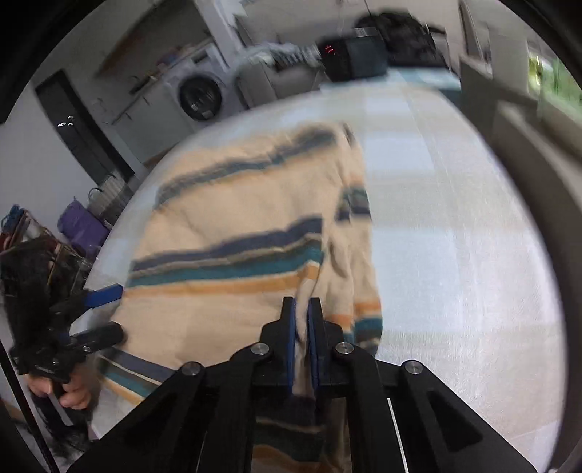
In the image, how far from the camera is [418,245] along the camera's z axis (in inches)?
5.65

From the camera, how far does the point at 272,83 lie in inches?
50.30

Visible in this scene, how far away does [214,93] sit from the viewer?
4.990 feet

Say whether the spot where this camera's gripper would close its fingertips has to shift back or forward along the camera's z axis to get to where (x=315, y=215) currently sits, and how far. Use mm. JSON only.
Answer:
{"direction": "forward", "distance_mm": 28}

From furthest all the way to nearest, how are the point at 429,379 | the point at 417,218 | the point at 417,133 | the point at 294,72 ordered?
the point at 294,72, the point at 417,133, the point at 417,218, the point at 429,379

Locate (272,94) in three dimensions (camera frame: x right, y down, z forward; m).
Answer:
(-0.207, -1.128, 1.348)

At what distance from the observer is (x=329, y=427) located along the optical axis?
0.078 metres

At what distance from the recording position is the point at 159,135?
204.4 cm

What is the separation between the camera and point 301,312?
111mm

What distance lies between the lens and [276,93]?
1339 mm

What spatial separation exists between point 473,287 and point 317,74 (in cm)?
161.9

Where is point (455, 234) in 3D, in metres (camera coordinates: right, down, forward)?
(0.116, -0.010, 0.137)

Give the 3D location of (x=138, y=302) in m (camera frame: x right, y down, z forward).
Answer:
(-0.148, 0.050, 0.159)

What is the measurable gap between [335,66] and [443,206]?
854 mm

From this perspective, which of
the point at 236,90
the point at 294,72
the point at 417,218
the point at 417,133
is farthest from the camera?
the point at 236,90

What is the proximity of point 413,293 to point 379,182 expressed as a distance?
0.354 ft

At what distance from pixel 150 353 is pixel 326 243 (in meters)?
0.157

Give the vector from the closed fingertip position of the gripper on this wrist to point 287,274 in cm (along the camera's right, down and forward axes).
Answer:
(-0.9, -2.0, 0.8)

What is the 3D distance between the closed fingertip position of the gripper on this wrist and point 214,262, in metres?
0.081

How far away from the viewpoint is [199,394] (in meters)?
0.052

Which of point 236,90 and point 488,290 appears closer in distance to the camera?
point 488,290

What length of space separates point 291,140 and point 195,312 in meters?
0.208

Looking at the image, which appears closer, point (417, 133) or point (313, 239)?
point (313, 239)

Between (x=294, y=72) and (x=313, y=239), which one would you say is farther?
(x=294, y=72)

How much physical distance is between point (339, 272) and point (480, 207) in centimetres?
13.7

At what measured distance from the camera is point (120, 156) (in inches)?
82.42

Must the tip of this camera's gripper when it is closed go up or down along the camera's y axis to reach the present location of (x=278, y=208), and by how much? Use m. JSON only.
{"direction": "up", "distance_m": 0.069}
